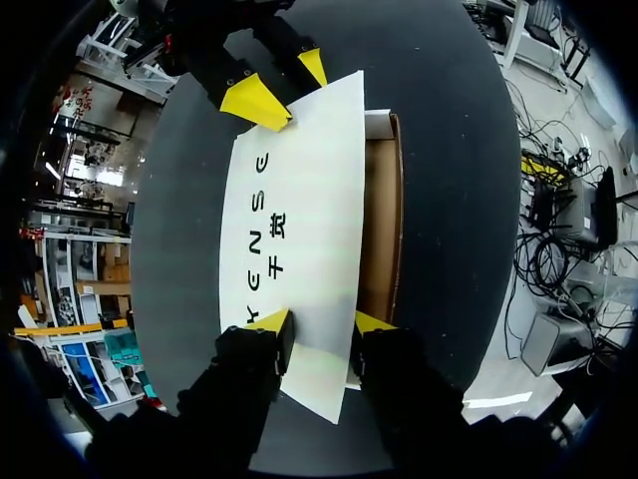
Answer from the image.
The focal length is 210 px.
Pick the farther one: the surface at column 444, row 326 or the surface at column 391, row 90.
surface at column 391, row 90
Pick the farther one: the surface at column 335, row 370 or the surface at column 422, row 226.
surface at column 422, row 226
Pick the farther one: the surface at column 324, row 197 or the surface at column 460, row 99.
surface at column 460, row 99
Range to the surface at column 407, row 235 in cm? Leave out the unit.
15.1
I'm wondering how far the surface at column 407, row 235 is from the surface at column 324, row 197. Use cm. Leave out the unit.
8.5
